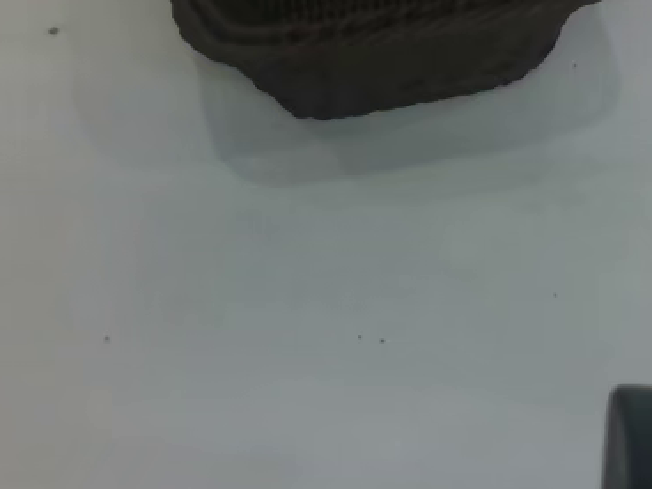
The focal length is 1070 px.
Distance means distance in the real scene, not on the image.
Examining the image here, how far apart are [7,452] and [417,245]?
7.50 inches

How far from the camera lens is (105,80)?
53.2 centimetres

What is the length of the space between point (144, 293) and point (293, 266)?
6.5cm

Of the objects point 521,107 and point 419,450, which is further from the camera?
point 521,107

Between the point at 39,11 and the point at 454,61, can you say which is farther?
the point at 39,11

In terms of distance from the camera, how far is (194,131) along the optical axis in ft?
1.693

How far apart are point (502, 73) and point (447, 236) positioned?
3.28 inches

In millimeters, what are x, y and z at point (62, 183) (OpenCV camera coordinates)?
(-121, -28, 505)

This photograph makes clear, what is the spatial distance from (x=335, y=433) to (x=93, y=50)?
232 millimetres

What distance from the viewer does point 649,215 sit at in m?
0.486

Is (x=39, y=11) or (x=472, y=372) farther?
(x=39, y=11)

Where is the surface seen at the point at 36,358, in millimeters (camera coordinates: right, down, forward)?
(-121, 48, 465)

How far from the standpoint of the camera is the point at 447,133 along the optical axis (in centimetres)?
51.1

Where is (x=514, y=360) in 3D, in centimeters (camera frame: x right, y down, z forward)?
(8.0, 4.9, 45.5)

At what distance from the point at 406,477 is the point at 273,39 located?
18.1 centimetres

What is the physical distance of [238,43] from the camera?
1.365 ft

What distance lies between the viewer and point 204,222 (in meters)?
0.493

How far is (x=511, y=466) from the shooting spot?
0.434 meters

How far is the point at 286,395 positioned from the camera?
1.484 ft

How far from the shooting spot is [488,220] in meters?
0.487

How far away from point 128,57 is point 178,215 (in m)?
0.096
